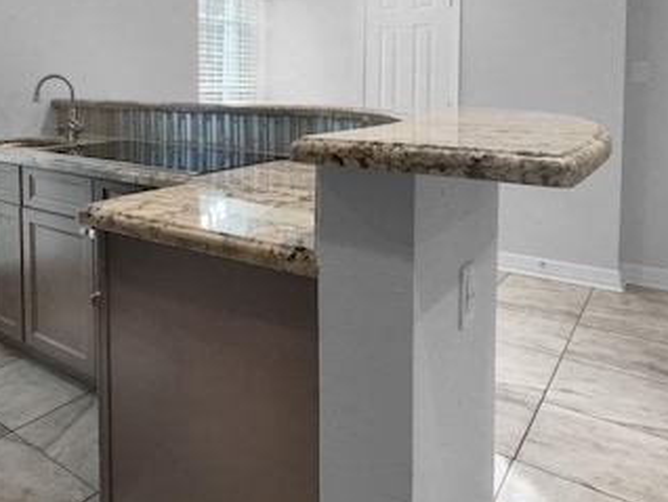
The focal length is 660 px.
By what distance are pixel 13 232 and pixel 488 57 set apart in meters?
3.32

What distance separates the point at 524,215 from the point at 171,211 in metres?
3.65

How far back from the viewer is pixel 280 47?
5.47m

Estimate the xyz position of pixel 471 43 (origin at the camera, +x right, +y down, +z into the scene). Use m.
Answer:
(0.91, -1.42, 4.69)

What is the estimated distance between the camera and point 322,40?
17.3 ft

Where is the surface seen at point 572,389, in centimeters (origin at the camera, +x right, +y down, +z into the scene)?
(96, 57, 298)

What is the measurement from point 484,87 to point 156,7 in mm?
2276

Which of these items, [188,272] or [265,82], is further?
[265,82]

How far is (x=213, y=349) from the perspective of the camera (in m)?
1.33

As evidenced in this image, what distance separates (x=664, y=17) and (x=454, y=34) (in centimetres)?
121

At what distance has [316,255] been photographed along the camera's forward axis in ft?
3.54

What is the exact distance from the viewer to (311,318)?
117 cm

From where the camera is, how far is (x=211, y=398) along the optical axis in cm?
136

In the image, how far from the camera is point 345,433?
42.6 inches

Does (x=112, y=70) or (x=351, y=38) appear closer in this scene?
(x=112, y=70)

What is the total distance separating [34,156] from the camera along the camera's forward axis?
255 centimetres

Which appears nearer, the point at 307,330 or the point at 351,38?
the point at 307,330

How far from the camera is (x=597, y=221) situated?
4.48m

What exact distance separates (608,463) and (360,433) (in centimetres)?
166

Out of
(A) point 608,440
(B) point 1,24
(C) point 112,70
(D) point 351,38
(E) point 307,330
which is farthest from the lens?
(D) point 351,38

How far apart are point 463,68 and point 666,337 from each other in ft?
6.99

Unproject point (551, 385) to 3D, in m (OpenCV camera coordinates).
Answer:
(0.89, 0.56, 3.01)

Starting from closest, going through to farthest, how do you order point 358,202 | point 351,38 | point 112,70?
1. point 358,202
2. point 112,70
3. point 351,38
